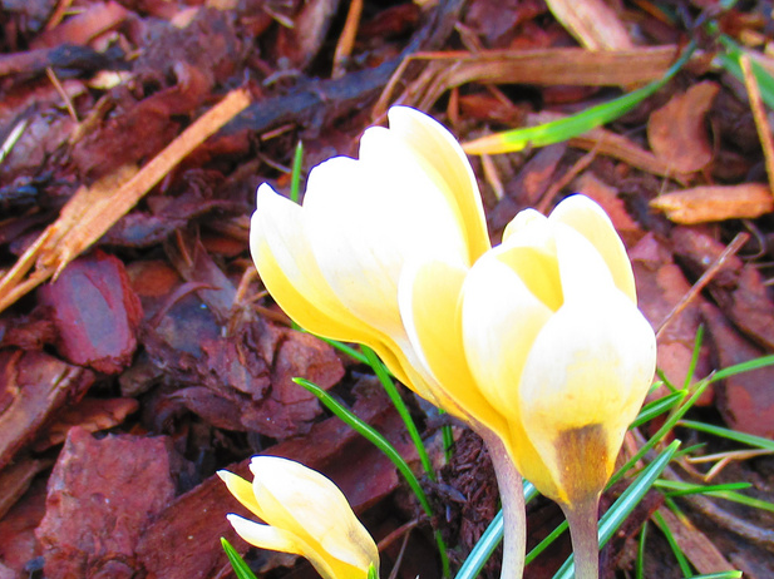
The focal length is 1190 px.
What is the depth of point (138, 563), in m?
0.205
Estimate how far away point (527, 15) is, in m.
0.278
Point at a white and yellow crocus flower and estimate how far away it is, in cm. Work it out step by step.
Position in the image: (542, 342)
Edge pixels: (501, 241), (599, 491)
Span in the image = √((599 - 501)² + (491 - 241)²) = 269 px
Actual span ≈ 3.0 cm
Distance from the camera = focal length · actual span / span in the image = 1190 · 3.0 / 269 = 13.3 cm
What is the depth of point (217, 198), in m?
0.239
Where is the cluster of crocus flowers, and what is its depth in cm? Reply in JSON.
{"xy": [467, 357], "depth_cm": 13.7}
